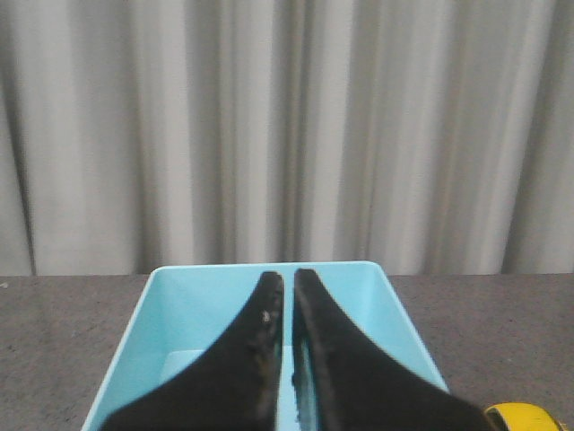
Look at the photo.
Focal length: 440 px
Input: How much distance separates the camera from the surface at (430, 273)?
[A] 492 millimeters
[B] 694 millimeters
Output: B
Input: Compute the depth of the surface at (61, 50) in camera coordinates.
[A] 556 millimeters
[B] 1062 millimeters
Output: A
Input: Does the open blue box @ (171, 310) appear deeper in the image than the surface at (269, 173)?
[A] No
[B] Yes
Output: A
